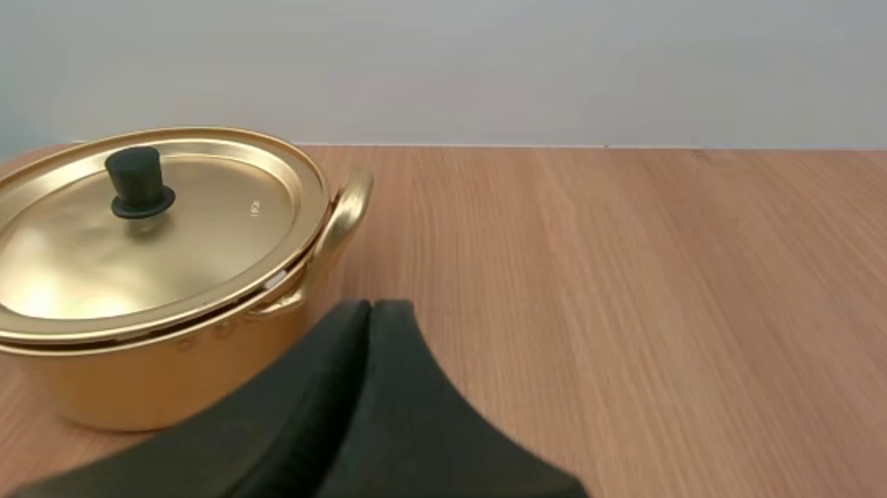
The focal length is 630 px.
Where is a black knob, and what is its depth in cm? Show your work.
Pixel: (133, 168)
Edges: (135, 148), (145, 216)
Size in the image = sqrt((145 - 135)**2 + (216 - 148)**2) = 69 px
Physical size ~ 3.0 cm
Distance from the camera = focal length * physical size / size in the image = 630 * 3.0 / 69 = 27.4 cm
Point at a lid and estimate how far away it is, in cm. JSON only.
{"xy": [119, 237], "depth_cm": 25.8}
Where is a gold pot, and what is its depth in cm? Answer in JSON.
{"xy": [140, 298], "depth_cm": 22.9}
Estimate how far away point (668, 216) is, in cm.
40.6
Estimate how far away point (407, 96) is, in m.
0.473
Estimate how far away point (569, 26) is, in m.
0.445
